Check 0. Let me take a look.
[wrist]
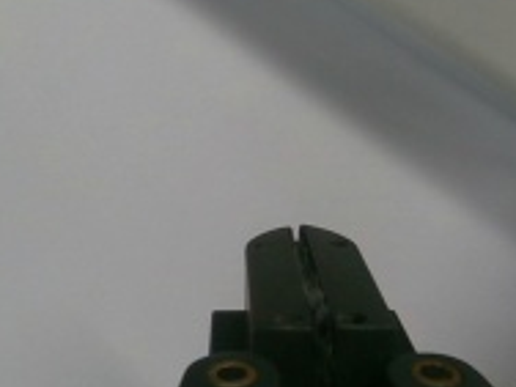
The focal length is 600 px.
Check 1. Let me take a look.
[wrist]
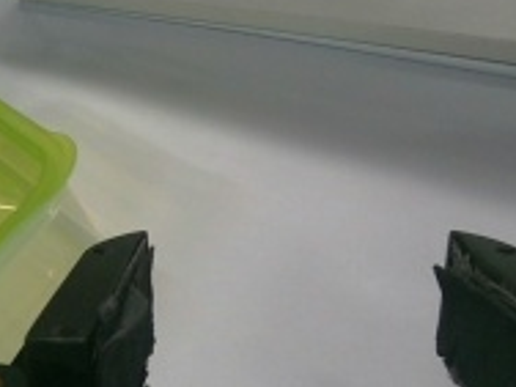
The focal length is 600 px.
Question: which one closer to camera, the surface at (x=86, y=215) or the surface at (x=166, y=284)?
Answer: surface at (x=166, y=284)

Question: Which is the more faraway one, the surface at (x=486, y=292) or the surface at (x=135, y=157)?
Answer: surface at (x=135, y=157)

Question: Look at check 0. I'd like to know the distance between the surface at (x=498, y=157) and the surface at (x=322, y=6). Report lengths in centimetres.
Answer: 10.6

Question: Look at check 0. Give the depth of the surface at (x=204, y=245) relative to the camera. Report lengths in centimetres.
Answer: 22.3

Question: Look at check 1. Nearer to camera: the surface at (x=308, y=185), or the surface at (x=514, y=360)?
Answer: surface at (x=514, y=360)

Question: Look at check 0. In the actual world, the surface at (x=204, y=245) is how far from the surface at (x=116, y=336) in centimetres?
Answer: 4.6

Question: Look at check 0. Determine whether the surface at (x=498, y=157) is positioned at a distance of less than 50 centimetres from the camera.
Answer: yes

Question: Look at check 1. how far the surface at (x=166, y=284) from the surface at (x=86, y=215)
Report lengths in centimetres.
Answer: 5.9

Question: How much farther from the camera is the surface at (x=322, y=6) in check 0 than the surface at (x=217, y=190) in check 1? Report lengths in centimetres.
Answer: 5.6

